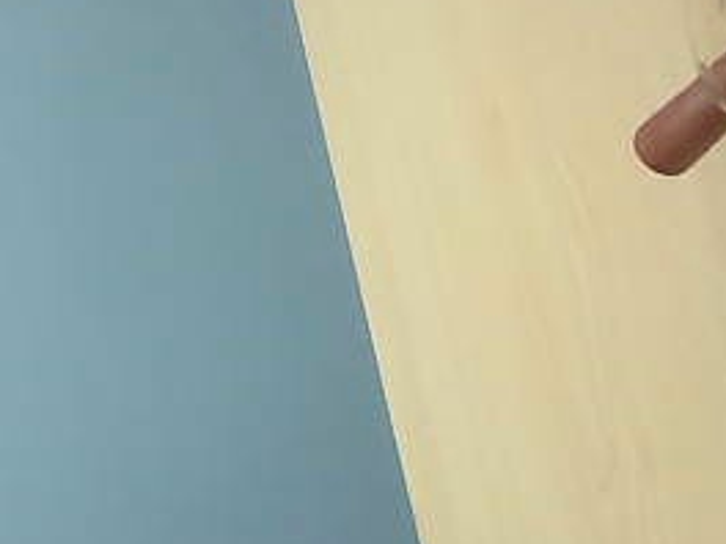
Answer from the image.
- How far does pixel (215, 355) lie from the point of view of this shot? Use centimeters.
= 176.8
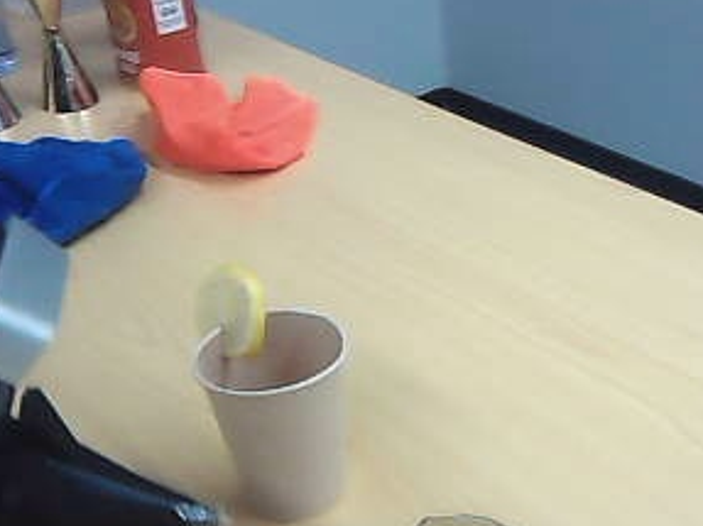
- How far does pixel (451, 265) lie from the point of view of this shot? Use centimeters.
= 79.3
